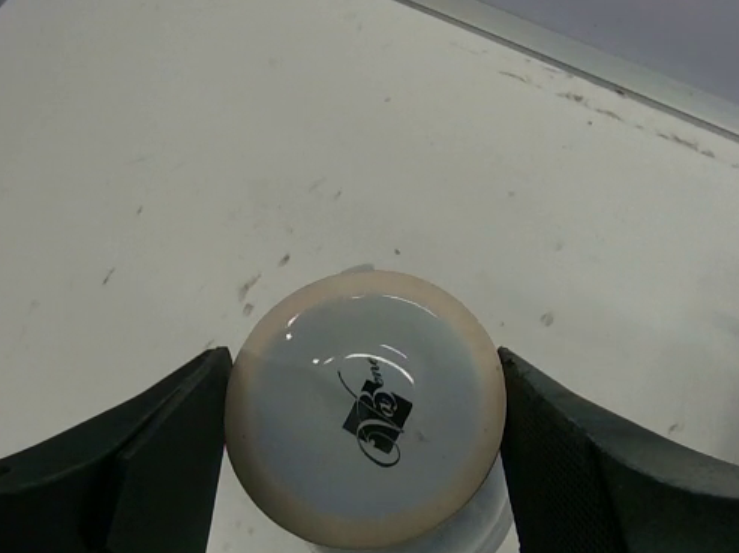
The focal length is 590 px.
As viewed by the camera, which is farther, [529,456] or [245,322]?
[245,322]

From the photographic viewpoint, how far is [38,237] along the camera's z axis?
0.390m

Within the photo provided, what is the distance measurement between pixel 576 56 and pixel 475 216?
5.52 inches

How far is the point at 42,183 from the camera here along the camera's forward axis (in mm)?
401

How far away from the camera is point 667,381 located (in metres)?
0.333

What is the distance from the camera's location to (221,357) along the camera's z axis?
138 millimetres

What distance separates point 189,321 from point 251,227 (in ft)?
0.233

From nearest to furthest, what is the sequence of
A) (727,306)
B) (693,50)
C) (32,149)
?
(727,306), (693,50), (32,149)

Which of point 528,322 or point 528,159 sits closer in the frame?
point 528,322

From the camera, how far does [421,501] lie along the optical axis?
12.8cm

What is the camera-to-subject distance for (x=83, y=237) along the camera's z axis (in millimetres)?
388

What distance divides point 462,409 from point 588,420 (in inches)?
1.64

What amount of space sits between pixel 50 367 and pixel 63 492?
0.341 metres

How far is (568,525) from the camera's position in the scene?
91 millimetres

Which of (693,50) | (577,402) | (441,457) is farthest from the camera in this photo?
(693,50)

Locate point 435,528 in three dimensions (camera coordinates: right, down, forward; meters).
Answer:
(0.016, 0.060, 0.140)

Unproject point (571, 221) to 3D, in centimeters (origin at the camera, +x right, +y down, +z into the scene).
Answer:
(12.5, -3.4, 36.5)

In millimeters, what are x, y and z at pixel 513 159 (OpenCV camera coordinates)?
(92, -75, 380)

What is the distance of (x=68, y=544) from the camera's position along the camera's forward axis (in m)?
0.067

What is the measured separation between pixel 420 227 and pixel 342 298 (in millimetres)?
230

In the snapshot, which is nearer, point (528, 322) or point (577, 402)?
point (577, 402)

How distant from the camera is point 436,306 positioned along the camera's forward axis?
0.144 metres

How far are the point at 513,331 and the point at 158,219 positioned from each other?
238 millimetres
